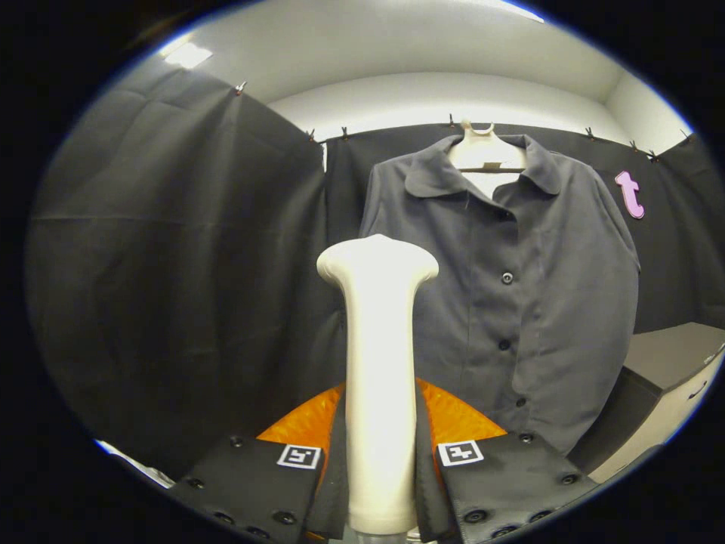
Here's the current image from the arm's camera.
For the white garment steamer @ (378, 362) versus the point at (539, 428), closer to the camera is the white garment steamer @ (378, 362).
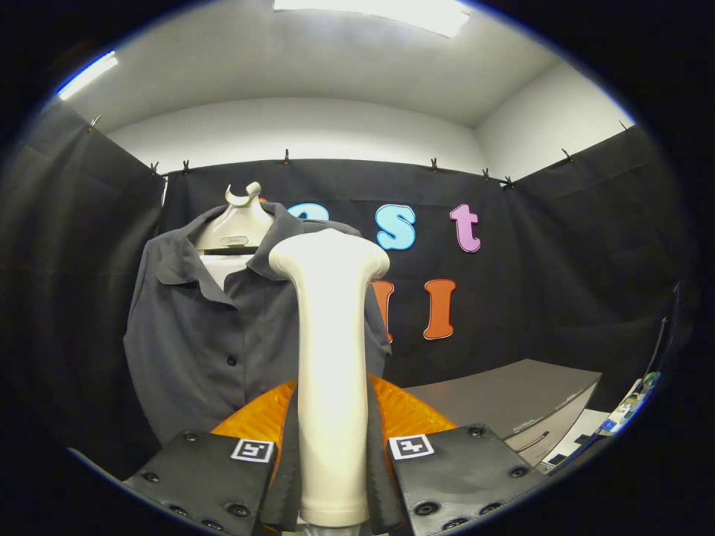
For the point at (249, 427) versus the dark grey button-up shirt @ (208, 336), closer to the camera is the point at (249, 427).
